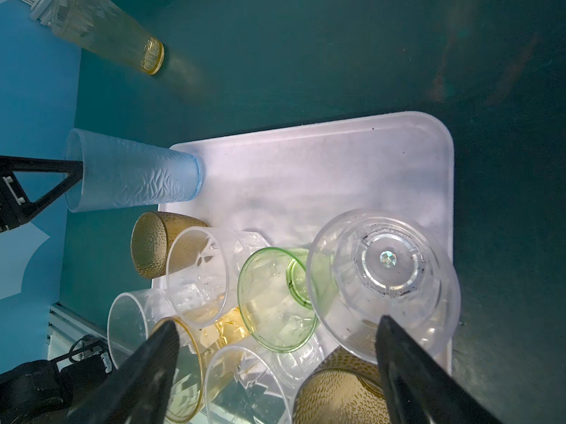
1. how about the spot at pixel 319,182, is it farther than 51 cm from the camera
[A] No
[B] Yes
A
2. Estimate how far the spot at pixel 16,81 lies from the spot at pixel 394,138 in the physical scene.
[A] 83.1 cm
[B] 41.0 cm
A
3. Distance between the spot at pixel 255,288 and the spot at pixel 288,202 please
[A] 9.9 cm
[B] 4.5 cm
A
